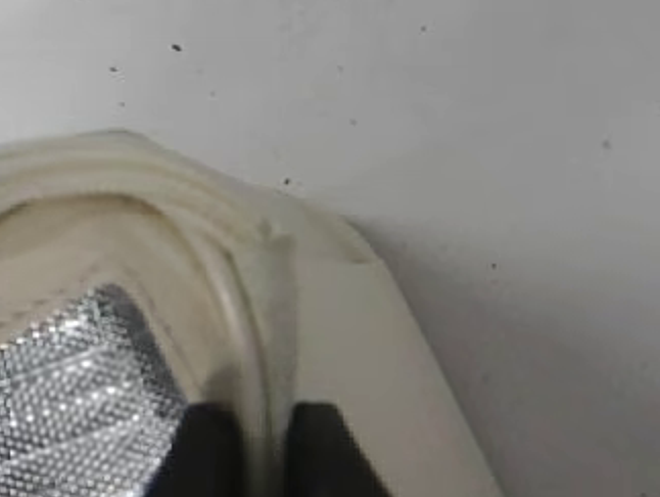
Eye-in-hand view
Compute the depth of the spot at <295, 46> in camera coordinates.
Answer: Approximately 25.2 cm
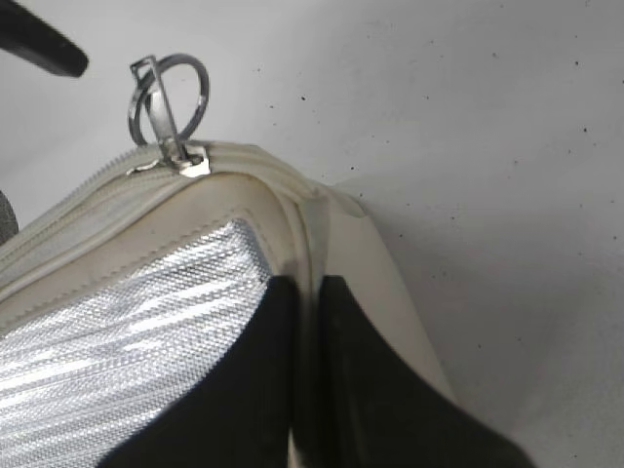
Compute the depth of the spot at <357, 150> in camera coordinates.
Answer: Approximately 24.0 cm
